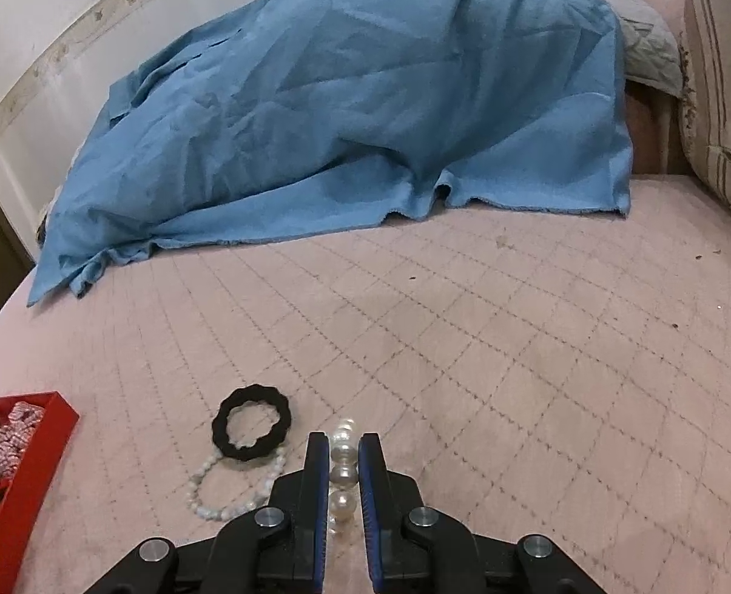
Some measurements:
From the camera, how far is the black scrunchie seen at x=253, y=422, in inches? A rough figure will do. 9
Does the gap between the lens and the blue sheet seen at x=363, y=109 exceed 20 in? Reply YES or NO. NO
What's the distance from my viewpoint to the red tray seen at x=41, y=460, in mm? 197
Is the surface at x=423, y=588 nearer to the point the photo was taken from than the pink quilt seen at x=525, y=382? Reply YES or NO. YES
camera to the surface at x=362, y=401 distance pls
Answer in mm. 221
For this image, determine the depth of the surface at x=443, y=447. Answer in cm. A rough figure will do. 18
